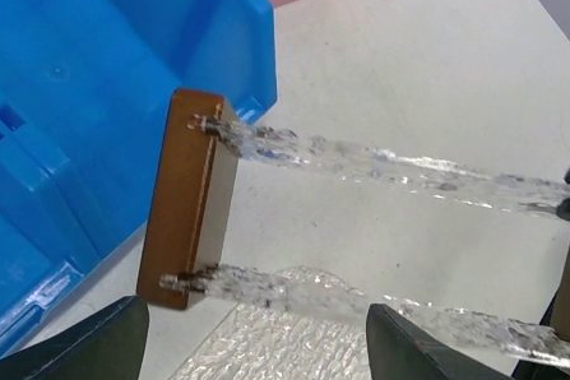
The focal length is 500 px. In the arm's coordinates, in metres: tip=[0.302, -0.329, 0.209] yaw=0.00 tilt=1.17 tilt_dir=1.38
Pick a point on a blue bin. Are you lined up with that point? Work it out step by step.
Blue bin: pixel (26, 63)
Spot straight below the gripper: (147, 346)
Offset right in the picture ≈ -0.091 m
Offset up in the picture ≈ 0.171 m
Picture right, in the arm's axes = (cos(yaw), sin(yaw)) = (cos(0.00), sin(0.00)) = (1.000, 0.000)
Picture up, in the arm's axes = (-sin(yaw), cos(yaw)) = (0.000, 1.000)
Move = offset right · picture right + offset up · picture up = -0.091 · (1.000, 0.000) + 0.171 · (0.000, 1.000) = (-0.091, 0.171) m
Target = tip + move = (0.302, -0.329) + (-0.091, 0.171) = (0.211, -0.158) m
Length of the move = √((-0.091)² + 0.171²) = 0.194 m
Lined up (within 0.02 m)? 0.194 ≥ 0.02, so no
